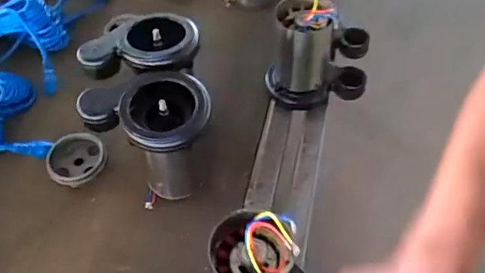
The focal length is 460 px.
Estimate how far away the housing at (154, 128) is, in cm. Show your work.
Opposite edges: (148, 72), (149, 209)
Physical size ≈ 19.6 cm
Size in the image = √((149 - 148)² + (209 - 72)²) = 137 px
Depth = focal length · physical size / size in the image = 460 · 19.6 / 137 = 65.8 cm
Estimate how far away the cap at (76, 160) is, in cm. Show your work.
Opposite edges: (45, 159), (107, 159)
Physical size ≈ 9.9 cm
Size in the image = 107 - 45 = 62 px
Depth = focal length · physical size / size in the image = 460 · 9.9 / 62 = 73.5 cm
